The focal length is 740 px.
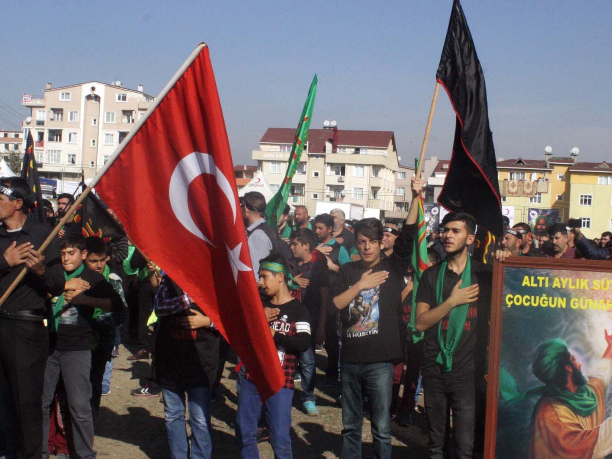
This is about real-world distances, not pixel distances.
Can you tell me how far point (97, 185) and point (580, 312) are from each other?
324cm

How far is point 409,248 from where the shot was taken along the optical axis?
244 inches

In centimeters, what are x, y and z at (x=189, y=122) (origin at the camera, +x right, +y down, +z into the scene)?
(-74, -68, 470)

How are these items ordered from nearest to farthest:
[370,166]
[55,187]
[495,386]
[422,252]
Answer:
[495,386], [422,252], [55,187], [370,166]

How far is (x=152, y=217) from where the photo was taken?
15.4 feet

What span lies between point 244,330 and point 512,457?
6.55 feet

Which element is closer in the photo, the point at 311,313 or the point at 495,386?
the point at 495,386

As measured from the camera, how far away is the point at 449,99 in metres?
5.50

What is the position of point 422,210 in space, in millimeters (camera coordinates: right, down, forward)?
(937, -156, 5930)

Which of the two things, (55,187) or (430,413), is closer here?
(430,413)

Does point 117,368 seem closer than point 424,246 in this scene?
No

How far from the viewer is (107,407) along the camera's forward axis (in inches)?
315

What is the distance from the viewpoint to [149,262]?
7495 millimetres

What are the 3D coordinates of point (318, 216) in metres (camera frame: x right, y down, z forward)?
(0.19, -0.19, 10.83)

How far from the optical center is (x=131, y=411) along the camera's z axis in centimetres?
791

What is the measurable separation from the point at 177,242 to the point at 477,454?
3.71 meters

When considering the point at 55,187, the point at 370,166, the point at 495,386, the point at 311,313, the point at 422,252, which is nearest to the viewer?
the point at 495,386

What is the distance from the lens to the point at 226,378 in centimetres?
966

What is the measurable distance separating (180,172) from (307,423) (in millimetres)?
3855

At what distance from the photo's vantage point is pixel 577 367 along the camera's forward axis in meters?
4.88

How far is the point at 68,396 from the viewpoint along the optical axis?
588 cm

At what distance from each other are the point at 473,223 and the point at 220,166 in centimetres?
202

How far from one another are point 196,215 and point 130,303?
6.45 m
